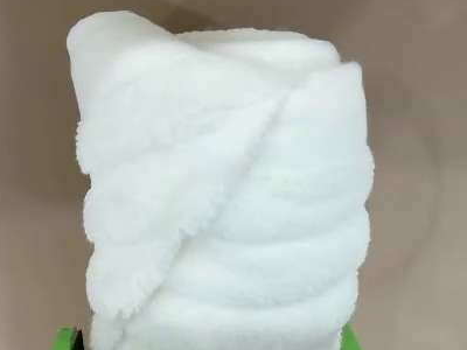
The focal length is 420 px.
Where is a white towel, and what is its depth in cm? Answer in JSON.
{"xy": [228, 271], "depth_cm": 9.0}
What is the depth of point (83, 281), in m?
0.158
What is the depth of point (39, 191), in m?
0.145
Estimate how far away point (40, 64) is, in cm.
13.1
